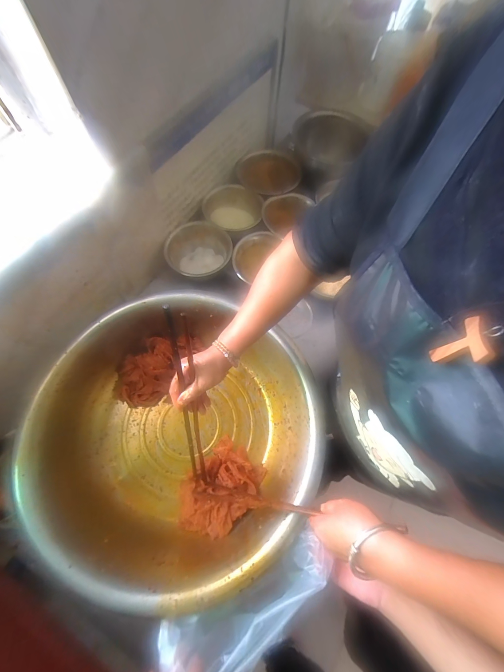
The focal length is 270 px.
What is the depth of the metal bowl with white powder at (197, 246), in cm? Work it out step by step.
Edge pixels: (163, 249), (232, 249)
Physical size ≈ 20.0 cm
Apparent size = 232 - 163 = 69 px
Distance = focal length · physical size / apparent size = 270 · 20.0 / 69 = 78.3 cm
